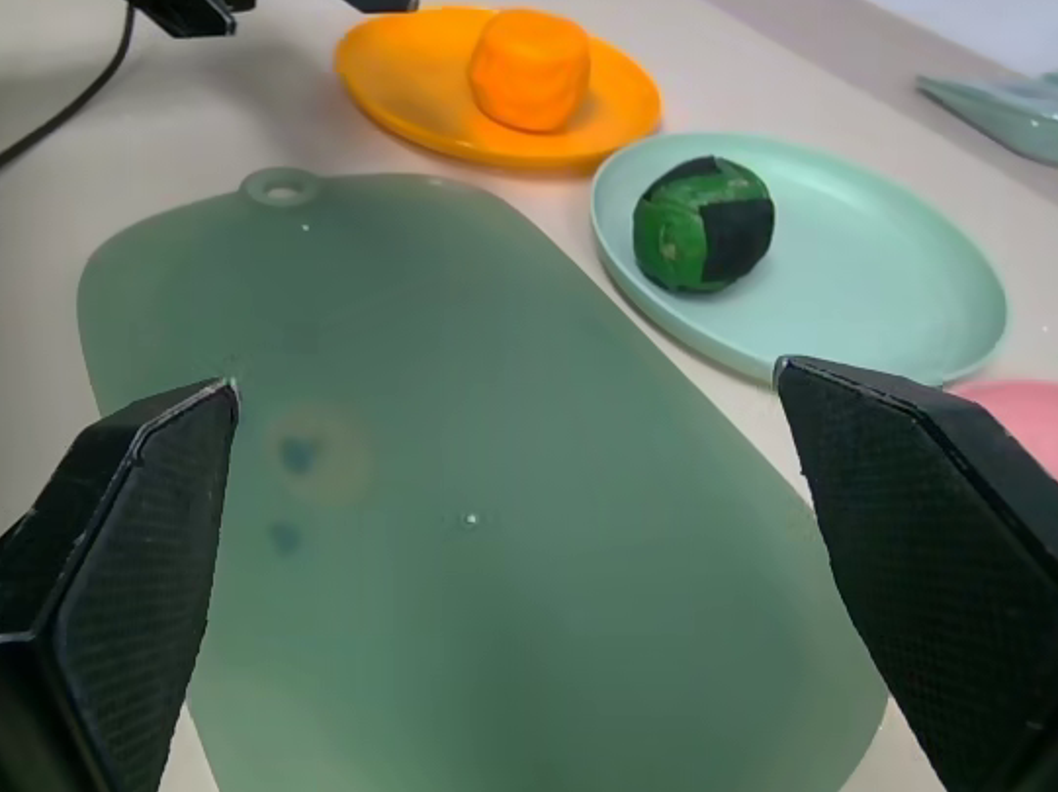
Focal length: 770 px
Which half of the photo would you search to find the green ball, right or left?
Right

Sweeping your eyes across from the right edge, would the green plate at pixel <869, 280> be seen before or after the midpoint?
Before

